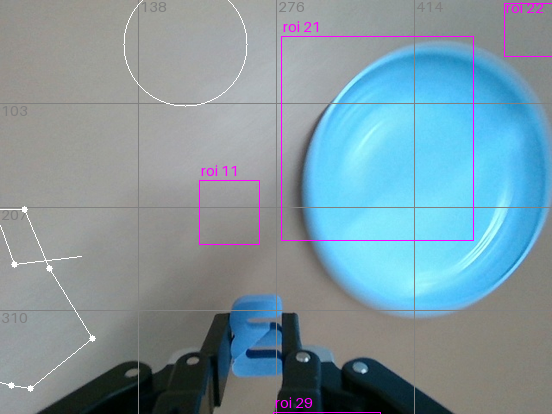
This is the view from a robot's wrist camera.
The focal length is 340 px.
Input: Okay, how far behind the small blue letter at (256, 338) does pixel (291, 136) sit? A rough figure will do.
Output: Estimated 115 millimetres.
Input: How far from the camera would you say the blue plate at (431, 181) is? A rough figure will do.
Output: The blue plate at (431, 181) sits about 267 millimetres away.
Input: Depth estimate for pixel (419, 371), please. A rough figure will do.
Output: About 288 millimetres from the camera.
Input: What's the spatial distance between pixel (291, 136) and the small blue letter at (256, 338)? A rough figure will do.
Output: 159 millimetres or so.
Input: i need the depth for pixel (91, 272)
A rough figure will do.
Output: Roughly 240 millimetres.
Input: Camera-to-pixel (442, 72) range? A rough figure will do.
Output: Looks like 251 millimetres.
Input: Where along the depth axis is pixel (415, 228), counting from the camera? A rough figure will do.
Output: Close to 268 millimetres.
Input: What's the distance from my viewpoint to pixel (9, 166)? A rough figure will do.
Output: I'd estimate 225 millimetres.
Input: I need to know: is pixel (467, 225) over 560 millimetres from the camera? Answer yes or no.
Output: no
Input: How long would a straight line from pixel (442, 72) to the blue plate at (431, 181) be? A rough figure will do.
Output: Around 83 millimetres.
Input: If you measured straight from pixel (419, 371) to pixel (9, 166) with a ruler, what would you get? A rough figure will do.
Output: Around 356 millimetres, point to point.
